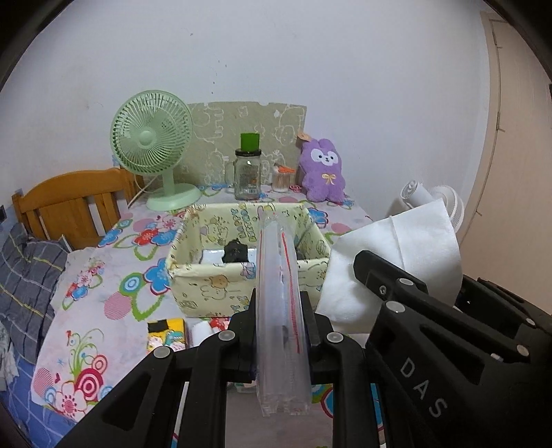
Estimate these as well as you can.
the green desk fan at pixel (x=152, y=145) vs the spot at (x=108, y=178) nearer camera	the green desk fan at pixel (x=152, y=145)
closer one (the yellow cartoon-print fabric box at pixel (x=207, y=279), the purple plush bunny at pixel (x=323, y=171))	the yellow cartoon-print fabric box
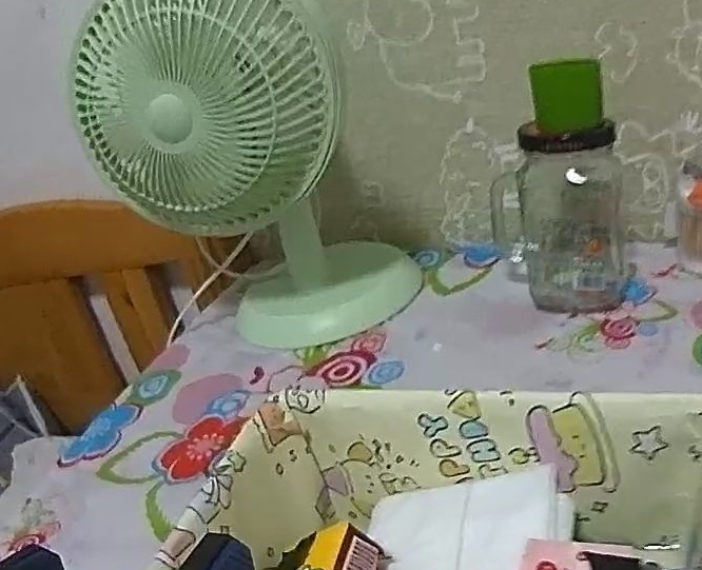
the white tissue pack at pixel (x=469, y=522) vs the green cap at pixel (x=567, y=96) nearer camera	the white tissue pack
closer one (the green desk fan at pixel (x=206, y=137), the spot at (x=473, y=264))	the green desk fan at pixel (x=206, y=137)
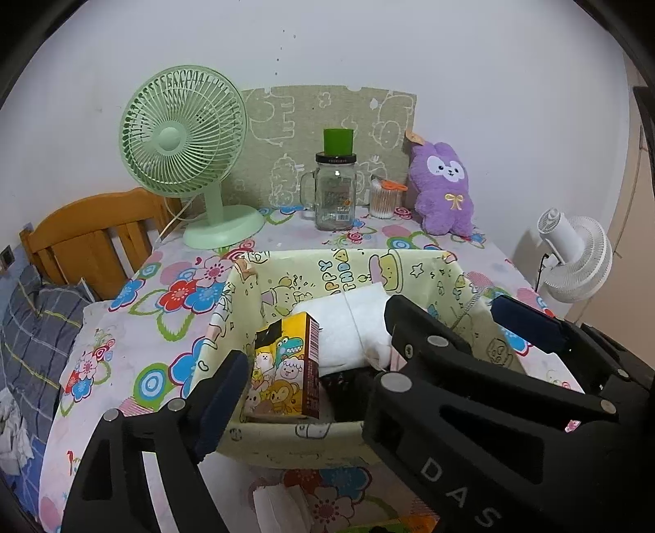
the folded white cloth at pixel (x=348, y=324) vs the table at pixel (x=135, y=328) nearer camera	the folded white cloth
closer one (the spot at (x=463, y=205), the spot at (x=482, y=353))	the spot at (x=482, y=353)
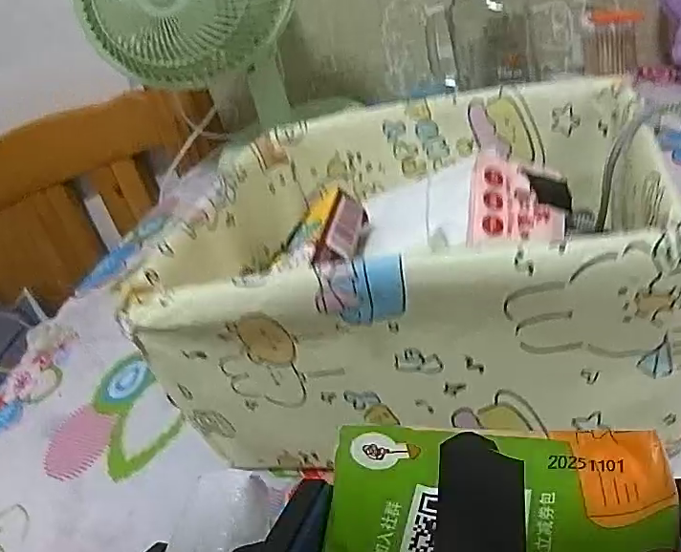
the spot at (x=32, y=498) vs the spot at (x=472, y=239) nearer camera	the spot at (x=472, y=239)
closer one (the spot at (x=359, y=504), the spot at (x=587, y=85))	the spot at (x=359, y=504)
